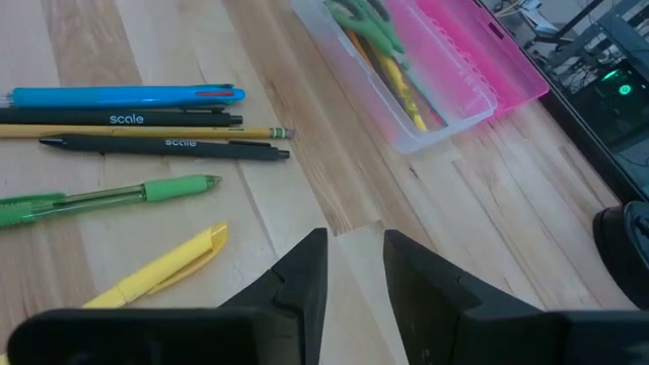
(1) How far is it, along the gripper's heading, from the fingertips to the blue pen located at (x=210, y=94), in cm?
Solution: The blue pen located at (x=210, y=94): 14.7 centimetres.
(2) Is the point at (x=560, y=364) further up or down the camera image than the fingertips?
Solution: In the camera image, the point at (x=560, y=364) appears further down.
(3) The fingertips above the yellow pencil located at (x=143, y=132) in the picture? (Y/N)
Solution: N.
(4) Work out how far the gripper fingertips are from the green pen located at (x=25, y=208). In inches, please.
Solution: Estimated at 6.6 inches.
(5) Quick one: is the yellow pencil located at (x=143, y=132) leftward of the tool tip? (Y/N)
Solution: Y
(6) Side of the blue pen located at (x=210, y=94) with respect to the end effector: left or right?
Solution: Left, no doubt.
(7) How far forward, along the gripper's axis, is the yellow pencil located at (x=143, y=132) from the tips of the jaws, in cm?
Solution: 11.1 centimetres along the approach axis.
